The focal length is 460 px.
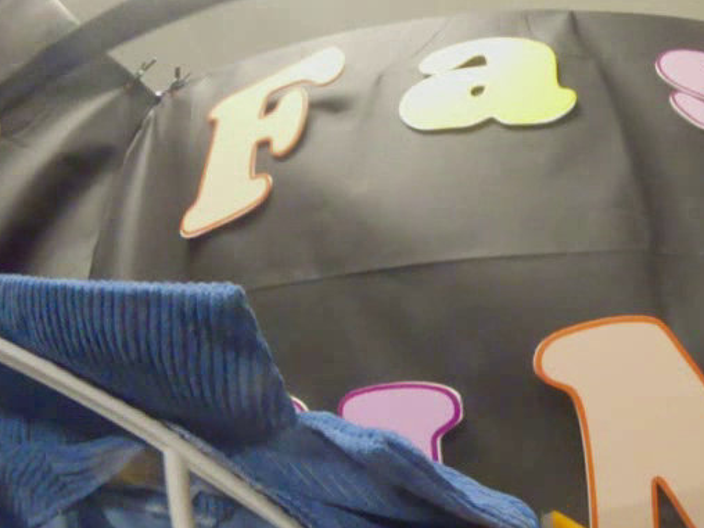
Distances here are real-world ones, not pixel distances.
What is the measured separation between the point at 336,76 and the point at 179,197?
0.315 metres

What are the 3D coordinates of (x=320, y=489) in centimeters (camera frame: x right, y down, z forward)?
(-1.7, 8.4, 13.3)

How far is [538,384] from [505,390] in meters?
0.031

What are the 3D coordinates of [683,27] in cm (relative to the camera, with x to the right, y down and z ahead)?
(55.9, -58.0, 57.5)

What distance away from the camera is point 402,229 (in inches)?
18.95

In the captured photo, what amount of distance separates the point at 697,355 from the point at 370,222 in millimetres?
382

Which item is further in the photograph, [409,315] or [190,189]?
[190,189]

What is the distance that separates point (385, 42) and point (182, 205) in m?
0.468

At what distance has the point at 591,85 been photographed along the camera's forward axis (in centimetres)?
52.5

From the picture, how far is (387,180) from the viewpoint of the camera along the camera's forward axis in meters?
0.528

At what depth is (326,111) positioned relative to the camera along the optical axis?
648mm

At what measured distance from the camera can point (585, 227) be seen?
408 mm

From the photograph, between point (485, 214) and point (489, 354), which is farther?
point (485, 214)

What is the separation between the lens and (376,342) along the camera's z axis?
431 millimetres

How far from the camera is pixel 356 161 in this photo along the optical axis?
22.25 inches

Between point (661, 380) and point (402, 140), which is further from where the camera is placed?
point (402, 140)

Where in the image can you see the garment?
[93, 430]

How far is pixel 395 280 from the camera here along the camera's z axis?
453 mm
